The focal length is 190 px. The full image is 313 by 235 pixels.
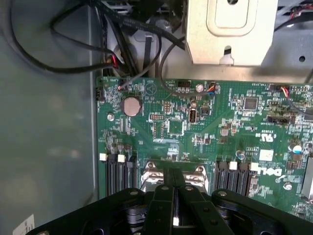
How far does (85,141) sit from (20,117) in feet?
0.29

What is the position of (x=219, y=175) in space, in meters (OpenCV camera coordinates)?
(0.068, 0.060, 0.207)

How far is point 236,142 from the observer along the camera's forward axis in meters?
0.20

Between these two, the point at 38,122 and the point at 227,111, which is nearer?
the point at 38,122

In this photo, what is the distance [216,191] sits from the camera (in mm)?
106

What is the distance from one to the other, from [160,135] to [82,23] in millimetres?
132

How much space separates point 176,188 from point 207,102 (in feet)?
0.36

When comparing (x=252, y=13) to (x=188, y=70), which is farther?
(x=188, y=70)

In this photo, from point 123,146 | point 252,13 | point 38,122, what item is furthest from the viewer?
point 123,146

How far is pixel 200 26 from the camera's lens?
10.9 centimetres

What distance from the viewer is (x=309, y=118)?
0.615 ft

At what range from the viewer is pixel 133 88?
20.4cm

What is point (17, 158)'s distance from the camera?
0.371 ft

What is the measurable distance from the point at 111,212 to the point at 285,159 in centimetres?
19.0

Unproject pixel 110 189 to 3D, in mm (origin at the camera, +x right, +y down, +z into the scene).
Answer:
(-55, 82, 226)

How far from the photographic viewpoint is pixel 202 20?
108mm

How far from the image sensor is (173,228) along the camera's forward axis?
7.7cm

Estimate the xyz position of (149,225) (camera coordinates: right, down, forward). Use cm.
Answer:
(-0.3, 4.0, 7.3)

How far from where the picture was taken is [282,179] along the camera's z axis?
0.665ft

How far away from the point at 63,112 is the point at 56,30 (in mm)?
62

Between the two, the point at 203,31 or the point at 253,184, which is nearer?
the point at 203,31

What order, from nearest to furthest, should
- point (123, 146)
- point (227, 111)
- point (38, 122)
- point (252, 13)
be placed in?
point (252, 13) → point (38, 122) → point (227, 111) → point (123, 146)

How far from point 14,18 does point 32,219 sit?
0.414 ft
